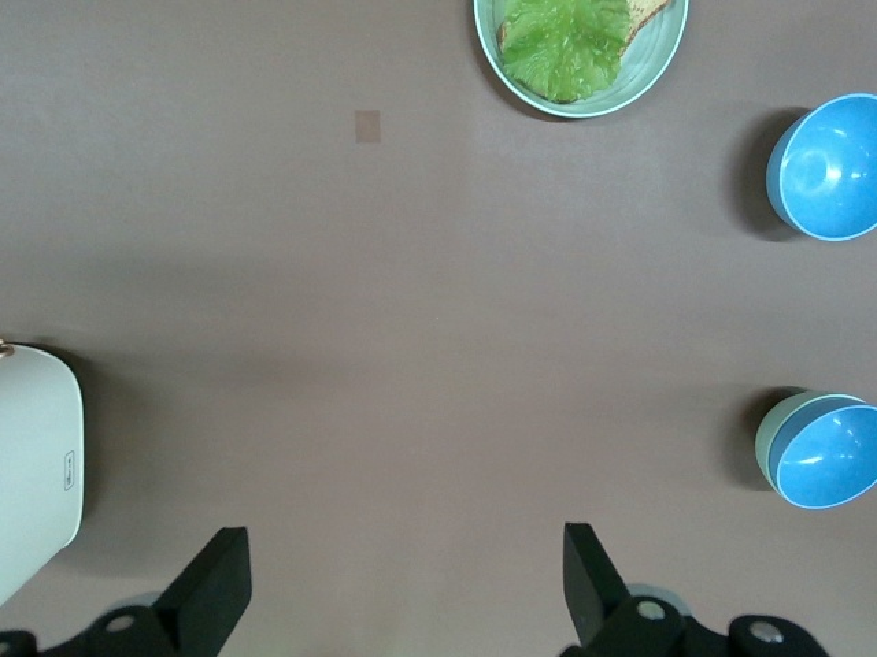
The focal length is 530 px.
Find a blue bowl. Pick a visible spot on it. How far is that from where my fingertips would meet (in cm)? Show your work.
Where the fingertips would meet: pixel (409, 535), depth ≈ 16.4 cm
Blue bowl: pixel (824, 160), depth ≈ 53.6 cm
Forward = object depth − fingertip depth = 53.6 − 16.4 = 37.2 cm
Right of the fingertips ≈ 39.9 cm
Down from the fingertips ≈ -23.9 cm
Total distance = √(forward² + right² + down²) = √(37.2² + 39.9² + (-23.9)²) = 59.6 cm
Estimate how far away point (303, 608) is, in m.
0.636
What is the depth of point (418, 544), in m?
0.625
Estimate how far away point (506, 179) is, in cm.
53.2
